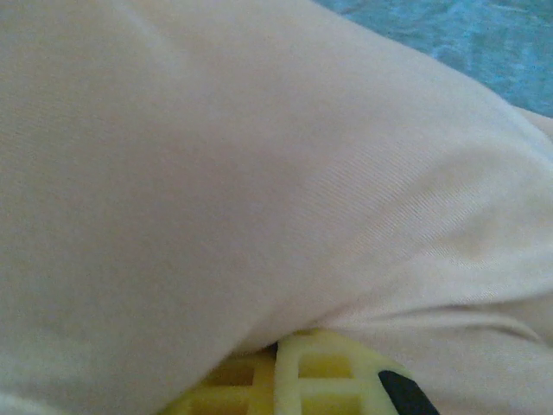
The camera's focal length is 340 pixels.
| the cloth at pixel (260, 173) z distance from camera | 9.0 cm |
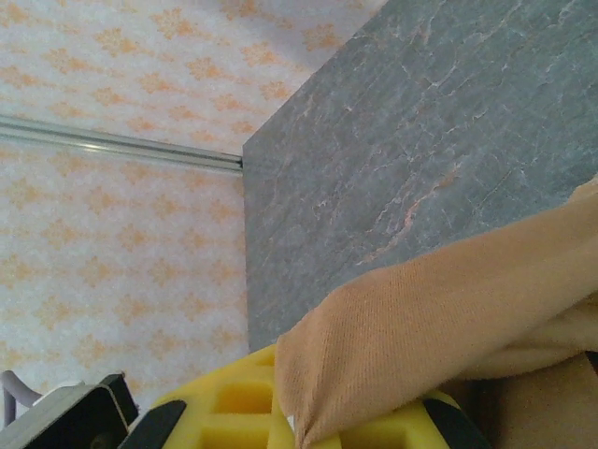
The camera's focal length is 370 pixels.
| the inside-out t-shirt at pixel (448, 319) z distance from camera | 6.6 cm |
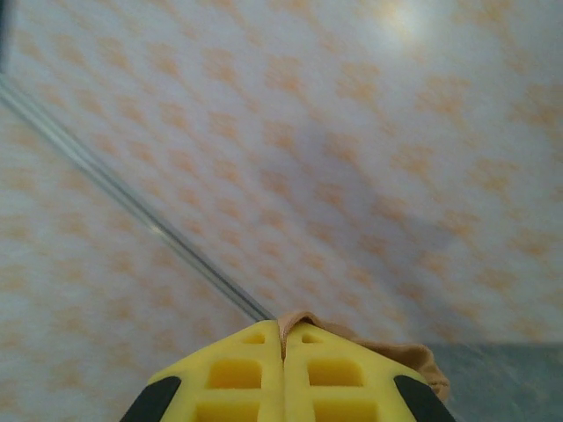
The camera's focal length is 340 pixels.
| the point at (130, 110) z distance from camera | 59.3 cm |
